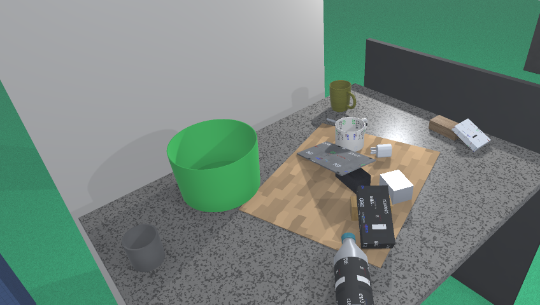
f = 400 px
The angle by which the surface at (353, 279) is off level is 1 deg.
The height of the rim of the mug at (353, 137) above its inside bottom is 0.067 m.
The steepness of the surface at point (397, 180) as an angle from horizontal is 0 deg.
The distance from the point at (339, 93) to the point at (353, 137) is 0.241 m.
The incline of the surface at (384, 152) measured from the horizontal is 89 deg.
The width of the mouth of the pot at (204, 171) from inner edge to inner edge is 0.231 m.
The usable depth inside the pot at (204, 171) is 0.141 m.
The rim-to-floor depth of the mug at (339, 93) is 0.082 m.
